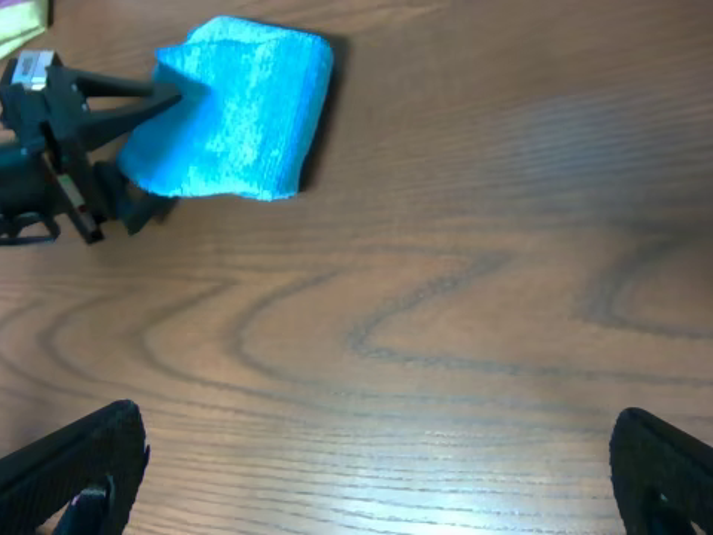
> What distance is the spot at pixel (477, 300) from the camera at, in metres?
0.27 m
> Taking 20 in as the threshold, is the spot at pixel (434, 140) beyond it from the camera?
Nope
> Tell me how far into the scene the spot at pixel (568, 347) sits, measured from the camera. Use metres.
0.25 m
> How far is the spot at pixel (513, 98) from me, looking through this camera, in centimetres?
29 cm
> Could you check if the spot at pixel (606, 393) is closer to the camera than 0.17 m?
Nope
